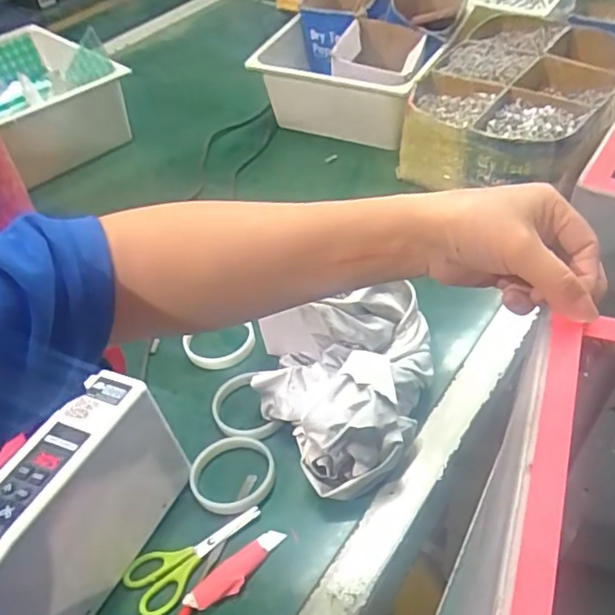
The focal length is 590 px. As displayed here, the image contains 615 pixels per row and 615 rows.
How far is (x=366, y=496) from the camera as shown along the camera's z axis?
22.49 inches

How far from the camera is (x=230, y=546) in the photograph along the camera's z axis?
555 mm

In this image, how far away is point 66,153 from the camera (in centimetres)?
118.0

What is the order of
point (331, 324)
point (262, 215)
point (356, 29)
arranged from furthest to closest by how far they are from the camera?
point (356, 29), point (331, 324), point (262, 215)

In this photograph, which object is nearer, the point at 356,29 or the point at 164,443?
the point at 164,443

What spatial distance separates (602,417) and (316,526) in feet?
1.054

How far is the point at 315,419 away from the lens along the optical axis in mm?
543

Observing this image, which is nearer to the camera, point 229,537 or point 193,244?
point 193,244

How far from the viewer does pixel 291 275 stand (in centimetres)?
33.9

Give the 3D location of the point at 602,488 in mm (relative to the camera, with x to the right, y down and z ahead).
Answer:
(213, 131, 386)

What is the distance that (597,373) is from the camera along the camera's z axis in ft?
1.064

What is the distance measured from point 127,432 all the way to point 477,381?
370mm

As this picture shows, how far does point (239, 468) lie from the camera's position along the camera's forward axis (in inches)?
24.53

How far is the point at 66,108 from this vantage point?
1.103 m

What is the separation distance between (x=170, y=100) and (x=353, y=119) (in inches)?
12.90

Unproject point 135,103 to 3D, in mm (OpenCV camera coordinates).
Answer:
(-284, -339, 1117)

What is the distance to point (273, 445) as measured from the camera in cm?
63.0

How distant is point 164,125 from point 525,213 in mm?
937

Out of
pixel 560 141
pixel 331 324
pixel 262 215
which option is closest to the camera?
pixel 262 215

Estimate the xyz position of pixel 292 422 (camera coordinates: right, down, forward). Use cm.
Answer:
(-1.4, 12.5, 62.7)

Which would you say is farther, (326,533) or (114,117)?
(114,117)

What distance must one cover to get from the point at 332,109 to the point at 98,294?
0.773 m

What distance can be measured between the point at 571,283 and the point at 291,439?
1.313ft
